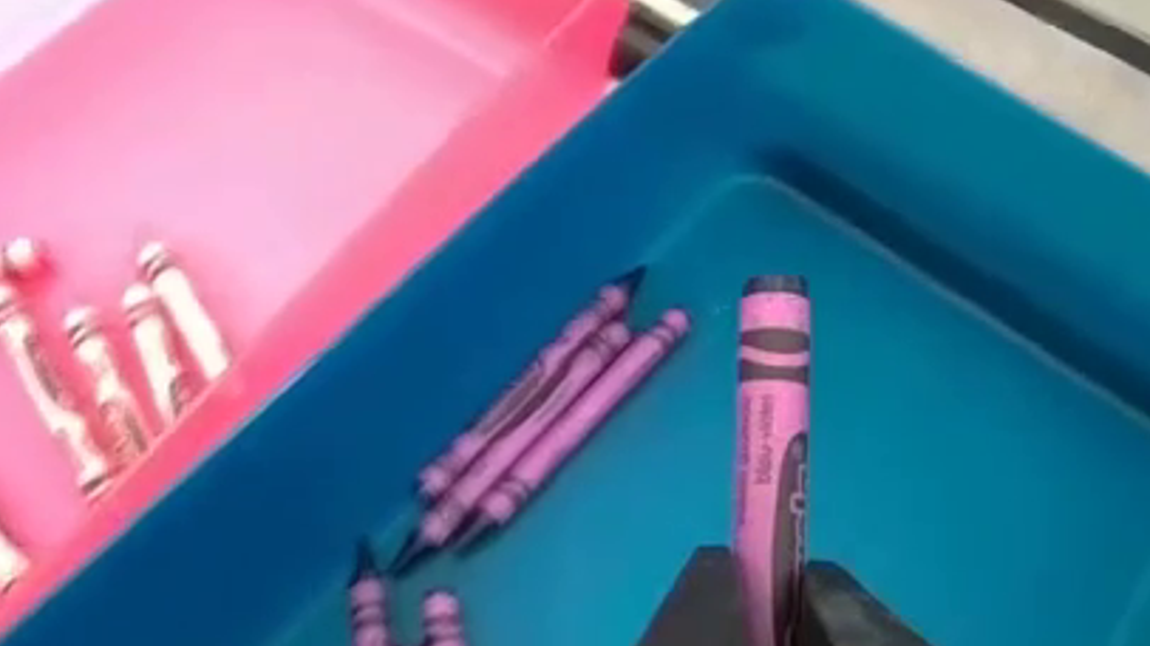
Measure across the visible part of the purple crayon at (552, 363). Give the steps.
Actual size ≈ 9.3 cm
Edge pixels: (423, 497), (642, 272)
Size in pixels = √((642 - 423)² + (497 - 272)²) = 314 px
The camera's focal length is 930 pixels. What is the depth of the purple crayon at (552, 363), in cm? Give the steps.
Depth = focal length × actual size / size in pixels = 930 × 9.3 / 314 = 27.5 cm
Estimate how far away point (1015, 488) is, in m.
0.26
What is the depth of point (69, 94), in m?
0.29
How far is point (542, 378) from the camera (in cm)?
25.6
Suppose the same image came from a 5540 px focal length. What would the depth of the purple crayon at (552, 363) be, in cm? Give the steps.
Depth = focal length × actual size / size in pixels = 5540 × 9.3 / 314 = 164.1 cm
